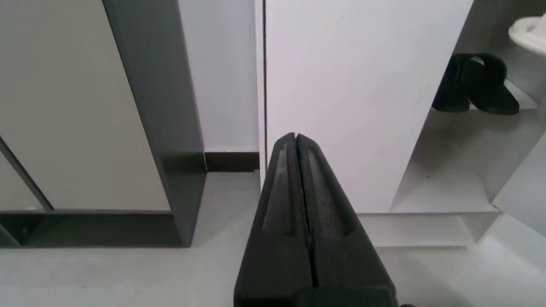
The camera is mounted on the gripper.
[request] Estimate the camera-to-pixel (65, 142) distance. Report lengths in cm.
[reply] 48.5 cm
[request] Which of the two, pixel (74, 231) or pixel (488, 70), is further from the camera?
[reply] pixel (74, 231)
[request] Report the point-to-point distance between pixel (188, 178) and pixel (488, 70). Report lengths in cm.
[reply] 64.3 cm
